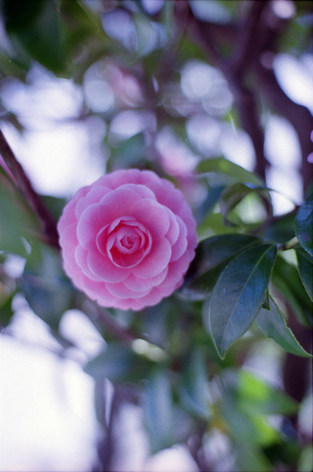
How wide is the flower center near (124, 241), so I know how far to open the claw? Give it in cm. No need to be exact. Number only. 3
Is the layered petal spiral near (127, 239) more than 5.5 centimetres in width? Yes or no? yes
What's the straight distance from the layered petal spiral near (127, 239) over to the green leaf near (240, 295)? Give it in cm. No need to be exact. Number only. 7
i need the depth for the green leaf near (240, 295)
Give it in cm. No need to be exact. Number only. 24
